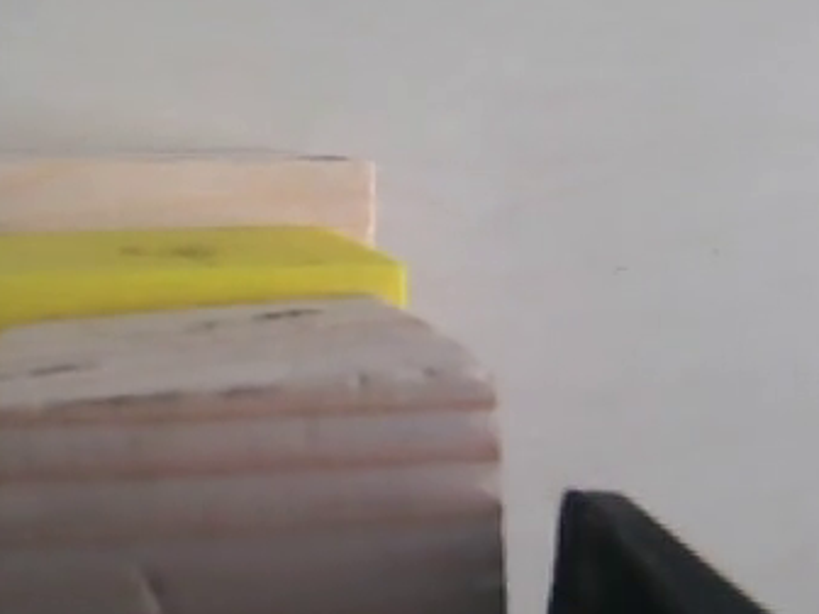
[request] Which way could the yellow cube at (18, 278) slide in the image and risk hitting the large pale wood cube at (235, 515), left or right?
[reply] right
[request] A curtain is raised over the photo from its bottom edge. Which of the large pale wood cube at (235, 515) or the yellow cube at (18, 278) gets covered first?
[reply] the large pale wood cube
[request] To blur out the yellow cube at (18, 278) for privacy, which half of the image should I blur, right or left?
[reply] left
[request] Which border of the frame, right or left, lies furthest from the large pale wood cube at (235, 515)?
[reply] right
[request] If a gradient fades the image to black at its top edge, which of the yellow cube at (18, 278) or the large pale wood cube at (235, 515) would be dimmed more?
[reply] the yellow cube
